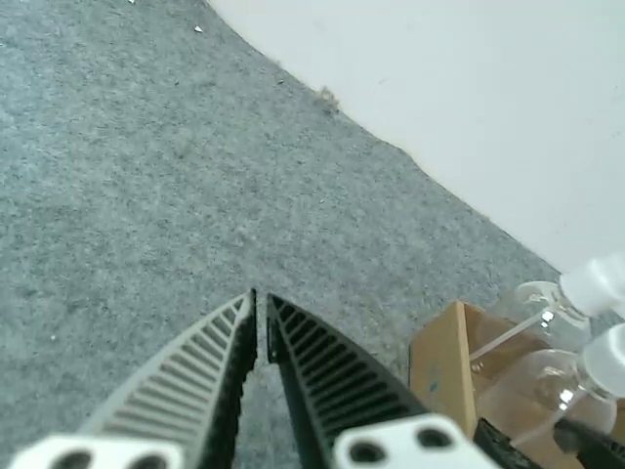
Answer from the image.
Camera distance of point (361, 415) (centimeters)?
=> 8.6 cm.
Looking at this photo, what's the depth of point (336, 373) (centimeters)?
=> 9.6 cm.
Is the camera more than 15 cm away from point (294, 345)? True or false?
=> False.
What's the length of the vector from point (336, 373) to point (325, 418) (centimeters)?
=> 1.1 cm.
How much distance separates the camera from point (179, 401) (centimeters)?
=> 8.9 cm.
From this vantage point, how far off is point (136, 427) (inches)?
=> 3.3 in.
